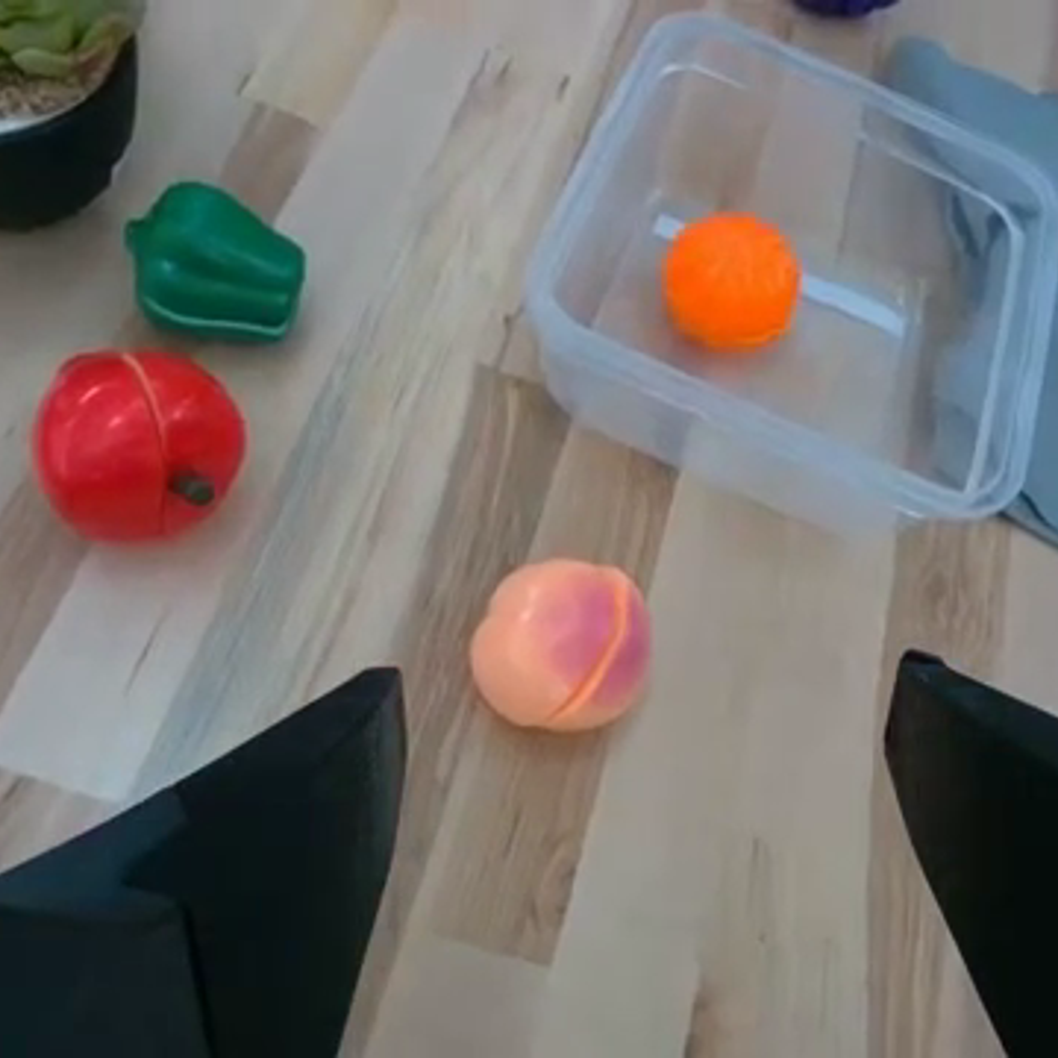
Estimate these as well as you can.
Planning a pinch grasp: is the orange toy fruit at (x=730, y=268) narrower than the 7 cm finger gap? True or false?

True.

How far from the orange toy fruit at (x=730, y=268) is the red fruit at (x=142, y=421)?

Around 20.9 cm.

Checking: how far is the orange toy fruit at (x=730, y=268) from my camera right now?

About 34.8 cm from the camera.

